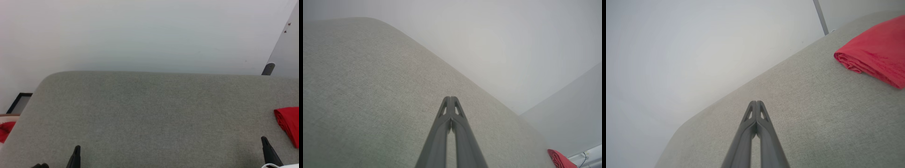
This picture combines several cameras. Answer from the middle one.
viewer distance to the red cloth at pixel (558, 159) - 44.6 centimetres
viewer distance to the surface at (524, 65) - 63.3 centimetres
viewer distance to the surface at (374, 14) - 55.5 centimetres
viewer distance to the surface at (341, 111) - 15.2 centimetres
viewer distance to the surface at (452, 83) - 36.3 centimetres
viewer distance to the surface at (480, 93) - 45.5 centimetres
